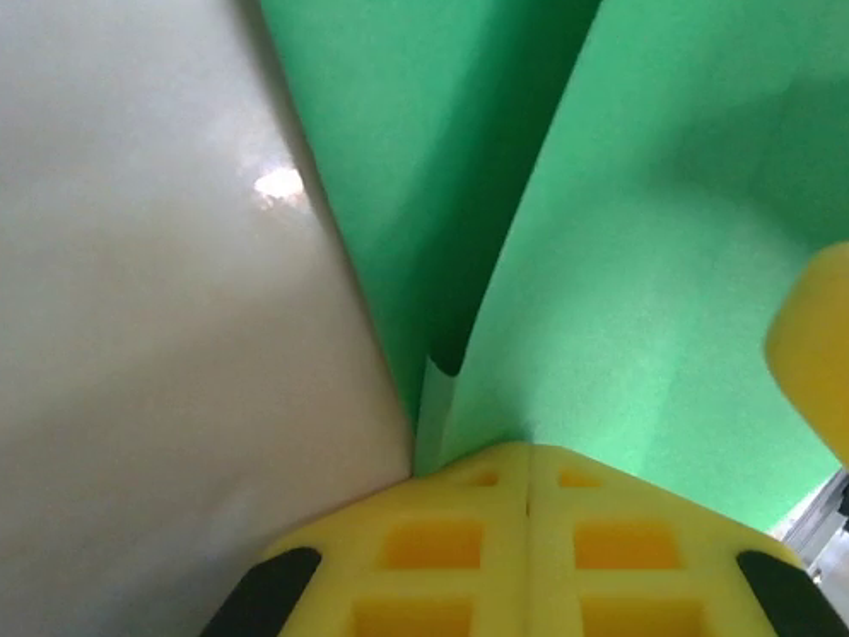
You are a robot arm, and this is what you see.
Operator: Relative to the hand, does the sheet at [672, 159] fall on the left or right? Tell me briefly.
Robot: Right, no doubt.
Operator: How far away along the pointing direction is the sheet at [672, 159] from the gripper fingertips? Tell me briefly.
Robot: Approx. 0.8 centimeters.
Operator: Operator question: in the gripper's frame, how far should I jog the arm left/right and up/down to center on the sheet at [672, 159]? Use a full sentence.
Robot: Move the gripper 1.7 centimeters to the right and 4.4 centimeters up.
